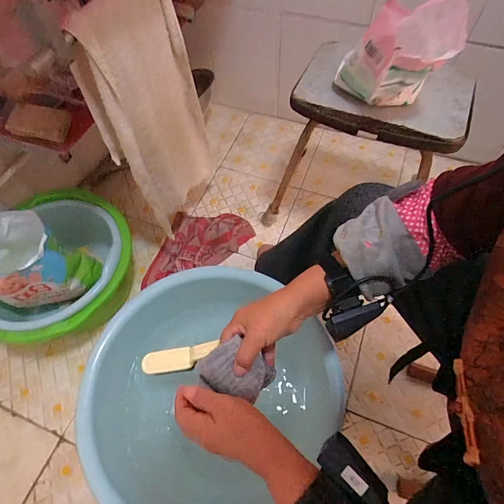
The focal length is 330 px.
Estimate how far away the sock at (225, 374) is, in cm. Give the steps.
Edges: (200, 358), (253, 403)
True size ≈ 8.8 cm
Size in pixels = √((253 − 200)² + (403 − 358)²) = 70 px
Depth = focal length × true size ÷ size in pixels = 330 × 8.8 ÷ 70 = 41.5 cm
